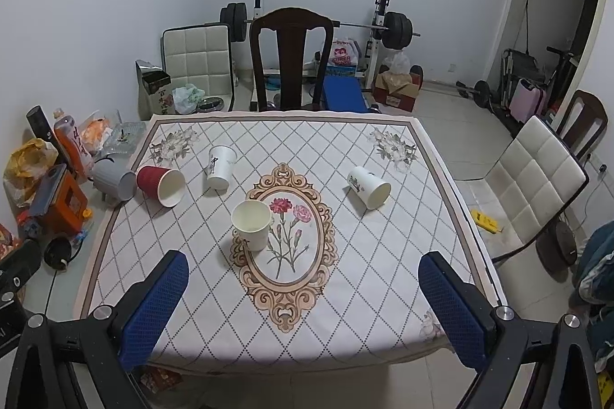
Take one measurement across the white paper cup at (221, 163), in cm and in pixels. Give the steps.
Physical size ≈ 10.3 cm
Edge pixels: (217, 189), (224, 146)
Size in the image = √((224 - 217)² + (189 - 146)²) = 44 px
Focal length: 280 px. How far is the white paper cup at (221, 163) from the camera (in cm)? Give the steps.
Depth = focal length × physical size / size in the image = 280 × 10.3 / 44 = 65.5 cm
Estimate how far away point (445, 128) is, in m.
2.178
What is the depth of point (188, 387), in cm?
78.8
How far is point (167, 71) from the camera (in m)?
1.382
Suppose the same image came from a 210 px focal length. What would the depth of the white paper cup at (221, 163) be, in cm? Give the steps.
Depth = focal length × physical size / size in the image = 210 × 10.3 / 44 = 49.2 cm
